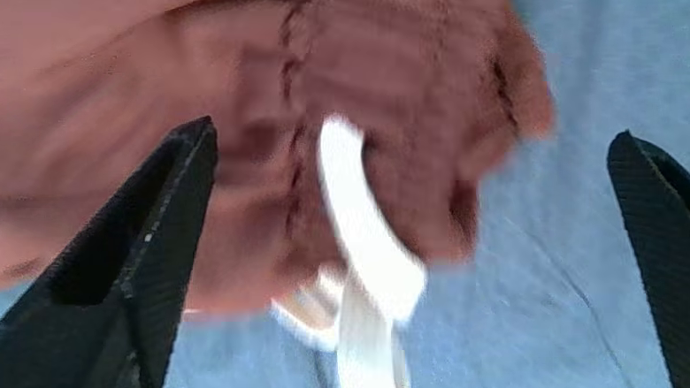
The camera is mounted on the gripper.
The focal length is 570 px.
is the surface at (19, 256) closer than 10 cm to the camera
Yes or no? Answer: no
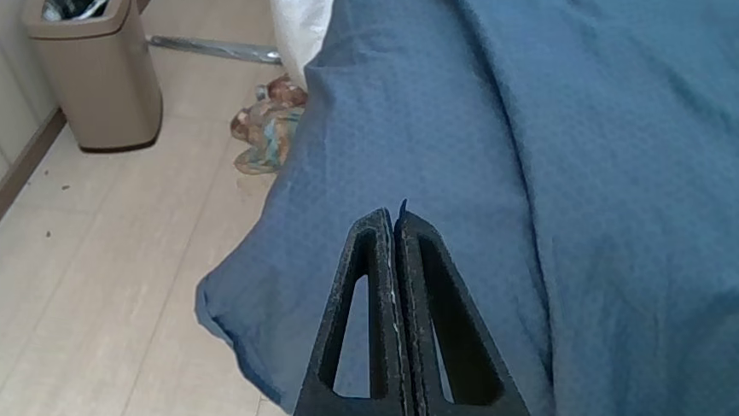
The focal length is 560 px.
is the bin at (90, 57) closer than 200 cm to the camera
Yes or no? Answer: yes
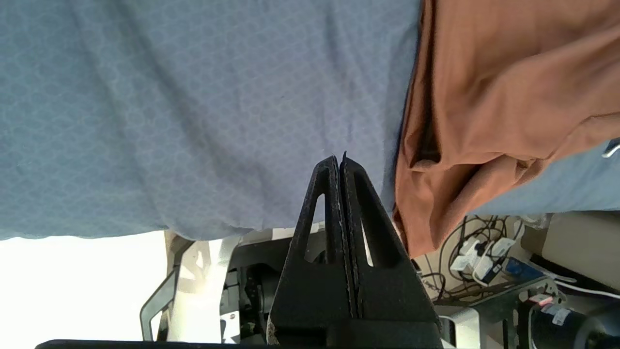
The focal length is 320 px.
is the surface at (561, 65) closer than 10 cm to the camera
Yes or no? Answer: no
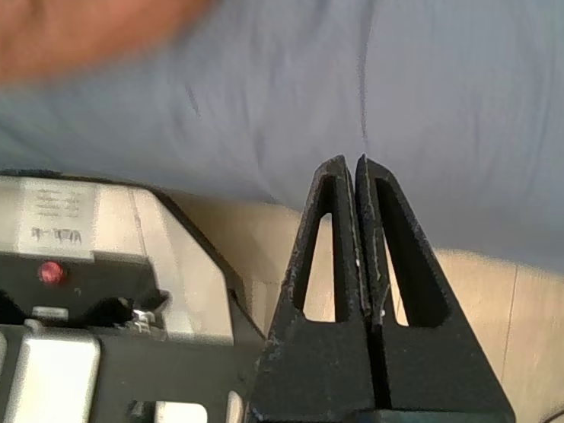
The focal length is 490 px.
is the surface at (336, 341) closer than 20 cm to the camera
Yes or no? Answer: yes
